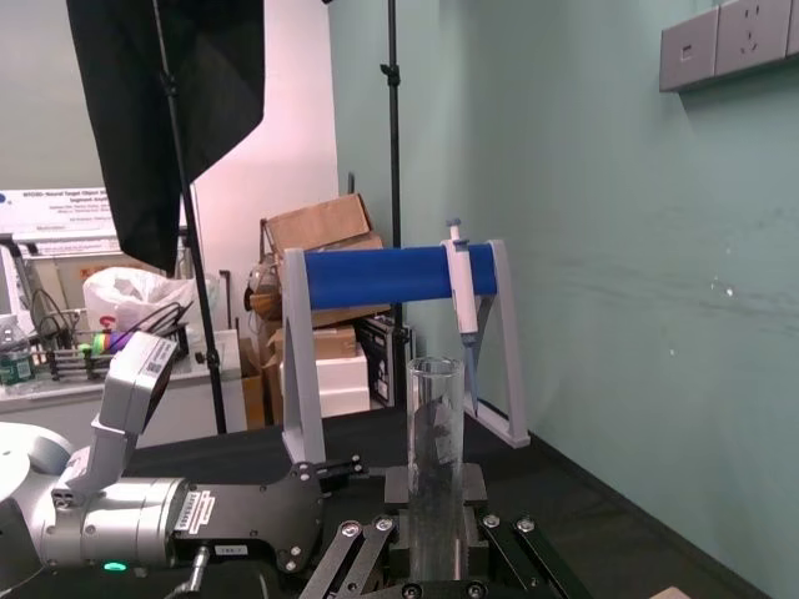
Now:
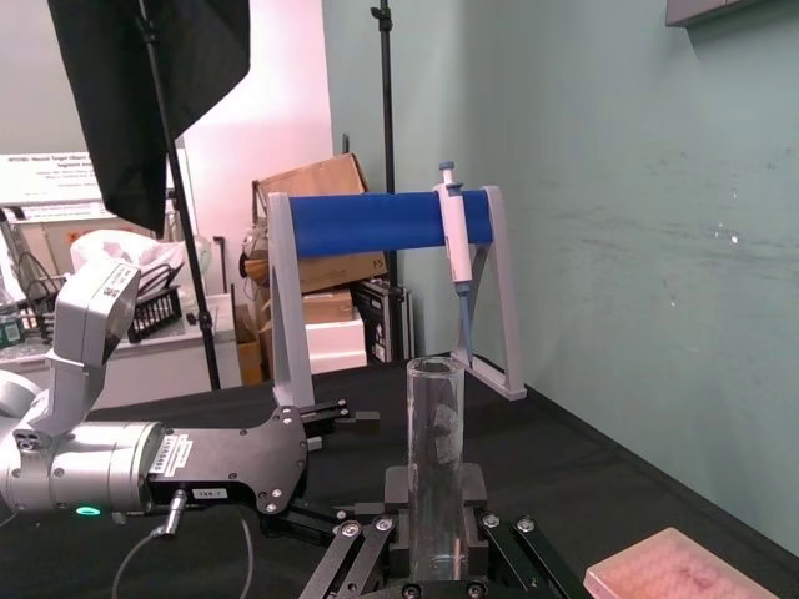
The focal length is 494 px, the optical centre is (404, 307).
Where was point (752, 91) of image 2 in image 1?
[741, 155]
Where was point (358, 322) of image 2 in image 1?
[362, 359]
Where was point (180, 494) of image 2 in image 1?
[203, 551]
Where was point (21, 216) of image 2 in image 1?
[35, 252]
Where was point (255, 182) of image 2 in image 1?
[263, 220]
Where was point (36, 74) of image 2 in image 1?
[55, 114]
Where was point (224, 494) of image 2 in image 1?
[244, 551]
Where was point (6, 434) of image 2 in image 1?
[42, 491]
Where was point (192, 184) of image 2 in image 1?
[201, 219]
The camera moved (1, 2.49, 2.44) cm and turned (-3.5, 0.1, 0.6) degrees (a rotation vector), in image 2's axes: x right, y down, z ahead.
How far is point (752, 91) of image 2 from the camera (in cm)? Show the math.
In image 1: (741, 155)
Lens distortion: small
Corrected for the turn = (741, 155) rotated by (3.5, -0.1, -0.6) degrees = (745, 118)
Disparity in y = 118 - 91 = 27 px
Pixels from centre = 118 - 307 = -189 px
Depth = (focal length × move down - pixels from centre × move ahead) / disparity = (494 × 2.49 - (-189) × 2.44) / 27 = (1230.06 - (-461.16)) / 27 = 1691.22 / 27 = 62.6 cm
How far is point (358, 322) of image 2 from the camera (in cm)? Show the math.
In image 1: (362, 359)
Lens distortion: small
Corrected for the turn = (362, 359) rotated by (3.5, -0.1, -0.6) degrees = (362, 329)
Disparity in y = 329 - 322 = 7 px, too small to triangulate
Depth by eye ≈ 178.1 cm
